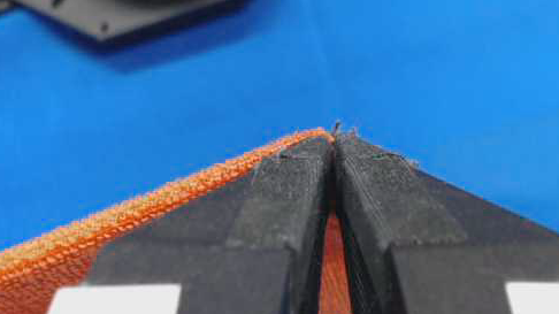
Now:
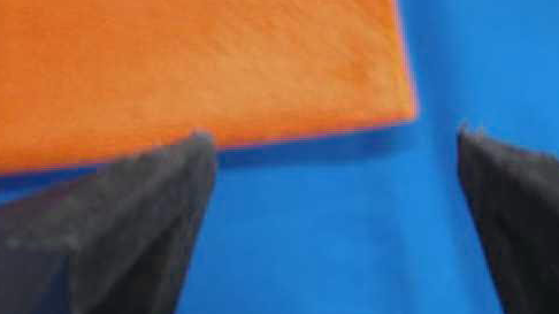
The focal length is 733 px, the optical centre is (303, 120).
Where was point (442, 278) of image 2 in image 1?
out of view
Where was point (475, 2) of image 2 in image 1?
out of view
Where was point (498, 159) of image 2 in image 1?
on the gripper
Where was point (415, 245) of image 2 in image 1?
out of view
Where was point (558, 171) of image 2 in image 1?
on the gripper
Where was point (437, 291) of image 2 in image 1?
out of view
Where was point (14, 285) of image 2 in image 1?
on the gripper
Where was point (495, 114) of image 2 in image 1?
out of view
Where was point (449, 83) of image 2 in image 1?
out of view
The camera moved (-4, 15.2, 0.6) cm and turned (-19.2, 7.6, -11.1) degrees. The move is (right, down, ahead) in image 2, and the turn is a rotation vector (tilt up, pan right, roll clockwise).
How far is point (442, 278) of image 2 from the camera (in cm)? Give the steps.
In image 1: out of view, so can't triangulate
Estimated depth ≈ 26.6 cm
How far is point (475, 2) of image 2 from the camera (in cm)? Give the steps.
In image 1: out of view, so can't triangulate
Estimated depth ≈ 28.2 cm
